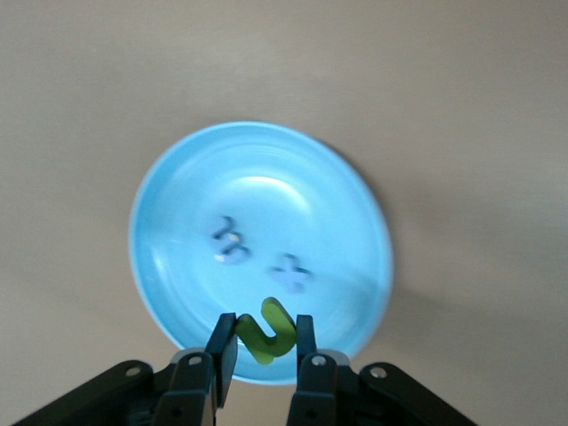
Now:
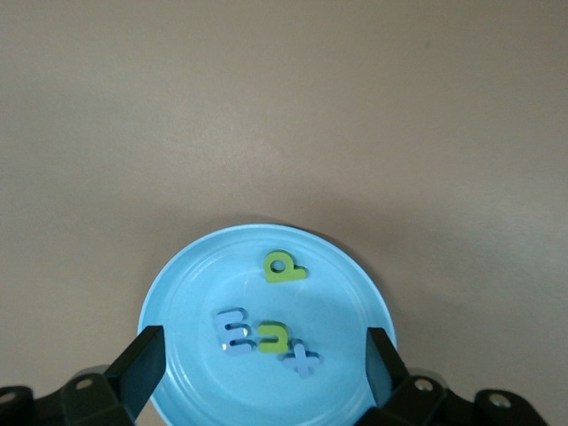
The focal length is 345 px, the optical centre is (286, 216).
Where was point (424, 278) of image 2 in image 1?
[435, 198]
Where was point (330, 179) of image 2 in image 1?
[335, 79]
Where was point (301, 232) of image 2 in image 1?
[293, 132]
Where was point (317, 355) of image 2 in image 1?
[309, 272]
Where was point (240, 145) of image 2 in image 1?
[240, 40]
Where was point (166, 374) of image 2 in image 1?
[160, 277]
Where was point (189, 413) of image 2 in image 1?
[180, 316]
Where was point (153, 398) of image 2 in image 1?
[145, 296]
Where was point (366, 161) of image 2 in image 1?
[377, 58]
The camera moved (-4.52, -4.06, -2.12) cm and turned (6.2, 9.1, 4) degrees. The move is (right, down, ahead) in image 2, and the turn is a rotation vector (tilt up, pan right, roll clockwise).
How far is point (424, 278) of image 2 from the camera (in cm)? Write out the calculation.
Same point in image 1: (435, 198)
Lens distortion: small
Without the rotation = (435, 198) rotated by (-6.2, -9.1, -4) degrees = (373, 227)
Parallax in x = 373 - 424 = -51 px
Pixels from centre = 373 - 286 = 87 px
Depth = (focal length · move right - pixels from centre · move ahead) / parallax = (345 · (-4.52) - 87 · (-2.12)) / (-51) = (-1559.4 - (-184.44)) / (-51) = -1374.96 / (-51) = 27.0 cm
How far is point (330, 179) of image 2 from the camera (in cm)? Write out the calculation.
Same point in image 1: (335, 79)
Lens distortion: small
Without the rotation = (335, 79) rotated by (-6.2, -9.1, -4) degrees = (271, 120)
Parallax in x = 271 - 330 = -59 px
Pixels from centre = 271 - 286 = -15 px
Depth = (focal length · move right - pixels from centre · move ahead) / parallax = (345 · (-4.52) - (-15) · (-2.12)) / (-59) = (-1559.4 - 31.8) / (-59) = -1591.2 / (-59) = 27.0 cm
